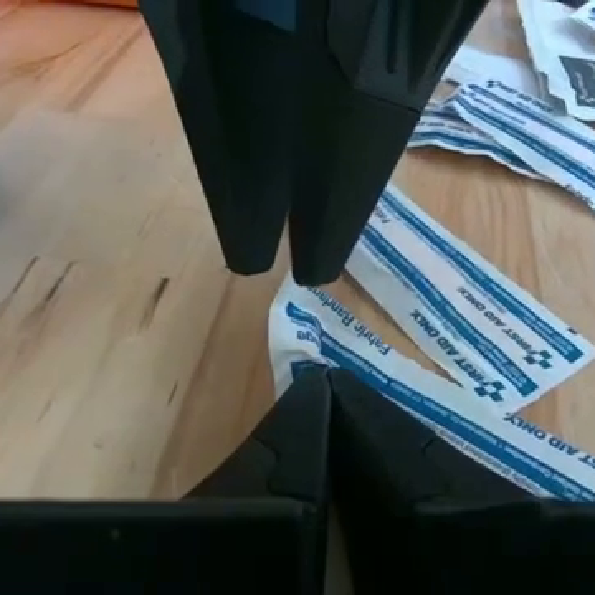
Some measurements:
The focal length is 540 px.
how far is the blue-striped packet located at (473, 420) off the gripper line vertically in the hand cam
Answer in centimeters. Return JSON. Use signs: + is up.
Answer:
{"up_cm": -0.5}
The blue-striped packet located at (473, 420) sideways from the fingers: how far in centimeters? Return JSON. Count right as positive.
Answer:
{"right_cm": 3.0}
